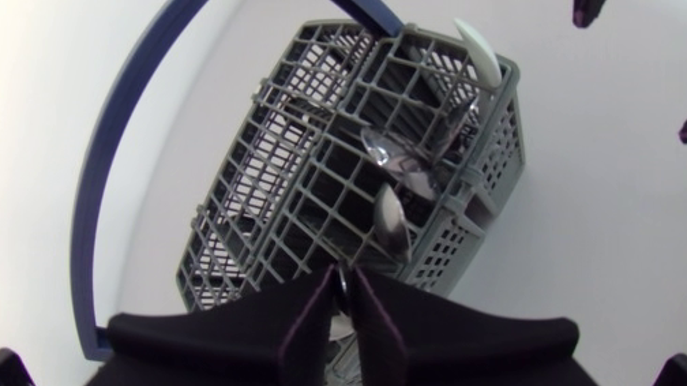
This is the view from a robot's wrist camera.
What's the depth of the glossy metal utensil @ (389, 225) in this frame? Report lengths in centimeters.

11.3 cm

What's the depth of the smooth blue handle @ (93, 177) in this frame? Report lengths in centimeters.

7.9 cm

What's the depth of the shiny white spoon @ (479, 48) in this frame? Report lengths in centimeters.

9.1 cm

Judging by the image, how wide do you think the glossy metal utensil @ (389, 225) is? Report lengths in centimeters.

1.3 cm

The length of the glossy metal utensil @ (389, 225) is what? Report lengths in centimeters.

2.6 cm

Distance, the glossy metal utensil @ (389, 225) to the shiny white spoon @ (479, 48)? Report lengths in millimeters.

72 mm

